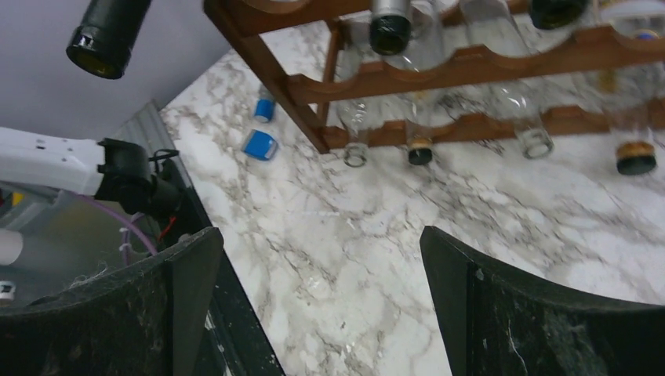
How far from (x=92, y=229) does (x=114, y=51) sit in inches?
22.93

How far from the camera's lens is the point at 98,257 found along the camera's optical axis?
60.8 cm

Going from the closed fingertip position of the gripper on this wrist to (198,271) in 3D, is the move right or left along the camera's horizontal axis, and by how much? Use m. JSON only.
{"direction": "left", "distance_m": 0.044}

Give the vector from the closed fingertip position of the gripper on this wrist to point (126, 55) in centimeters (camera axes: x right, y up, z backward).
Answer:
(-12.1, 10.1, -5.5)

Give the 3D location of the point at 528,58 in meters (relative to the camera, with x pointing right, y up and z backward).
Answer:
(0.180, 0.122, -0.311)

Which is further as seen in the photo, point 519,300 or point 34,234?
point 34,234

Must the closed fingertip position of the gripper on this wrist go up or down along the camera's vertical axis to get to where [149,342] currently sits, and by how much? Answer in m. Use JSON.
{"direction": "down", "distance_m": 0.022}

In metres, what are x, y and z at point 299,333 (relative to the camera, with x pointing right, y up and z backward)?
(-0.044, -0.179, -0.425)

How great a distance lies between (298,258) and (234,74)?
415 millimetres

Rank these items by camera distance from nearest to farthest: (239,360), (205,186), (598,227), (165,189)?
(598,227)
(239,360)
(165,189)
(205,186)

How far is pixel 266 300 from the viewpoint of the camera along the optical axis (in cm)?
45.8

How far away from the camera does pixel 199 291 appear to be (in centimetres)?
12.2

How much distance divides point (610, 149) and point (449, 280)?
1.264 ft

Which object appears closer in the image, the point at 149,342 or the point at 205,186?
the point at 149,342

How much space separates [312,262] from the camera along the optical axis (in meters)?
0.456

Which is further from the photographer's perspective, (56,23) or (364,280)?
(56,23)

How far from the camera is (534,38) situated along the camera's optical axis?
46.4cm

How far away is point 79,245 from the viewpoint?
2.107 ft

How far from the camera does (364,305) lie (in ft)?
1.342

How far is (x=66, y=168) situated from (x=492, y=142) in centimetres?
54.0

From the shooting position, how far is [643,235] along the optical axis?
33.6 cm

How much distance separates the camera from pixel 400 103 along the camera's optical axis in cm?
45.8

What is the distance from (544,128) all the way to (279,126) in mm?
385

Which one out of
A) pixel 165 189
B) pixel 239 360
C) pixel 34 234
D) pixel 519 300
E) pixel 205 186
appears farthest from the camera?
pixel 34 234

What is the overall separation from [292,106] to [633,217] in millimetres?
386

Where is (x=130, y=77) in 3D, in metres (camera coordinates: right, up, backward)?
(-0.415, 0.229, -0.685)

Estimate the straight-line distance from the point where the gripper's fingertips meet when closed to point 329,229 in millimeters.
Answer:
317
